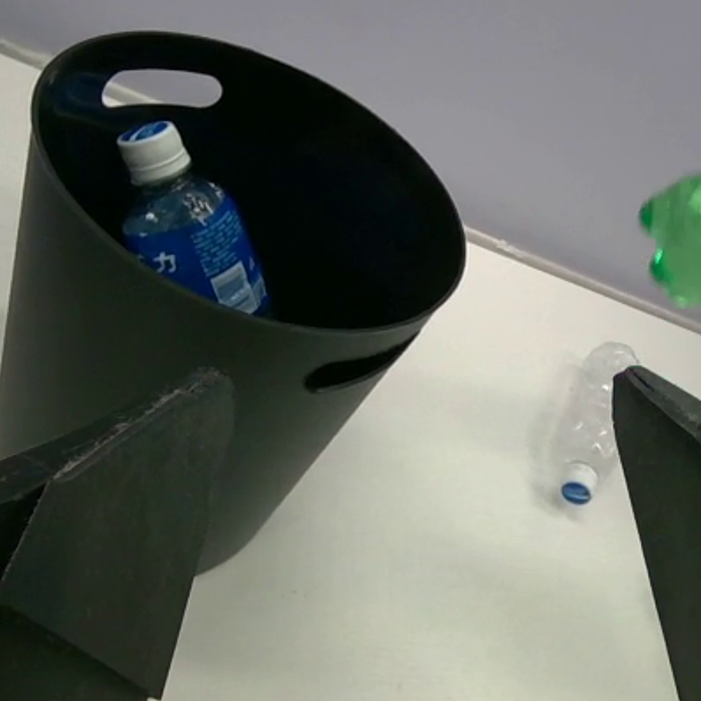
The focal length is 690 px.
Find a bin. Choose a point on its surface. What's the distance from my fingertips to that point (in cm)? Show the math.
Where the fingertips would meet: at (422, 380), depth ≈ 14.9 cm
Bin: at (352, 224), depth ≈ 40.5 cm
Forward = object depth − fingertip depth = 40.5 − 14.9 = 25.6 cm
Right of the fingertips ≈ -5.1 cm
Down from the fingertips ≈ -6.4 cm
Distance = √(forward² + right² + down²) = √(25.6² + (-5.1)² + (-6.4)²) = 26.9 cm
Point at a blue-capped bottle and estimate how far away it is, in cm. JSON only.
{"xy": [185, 229], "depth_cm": 36.1}
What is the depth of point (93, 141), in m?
0.33
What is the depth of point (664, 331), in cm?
94.3
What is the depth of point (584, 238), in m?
0.91
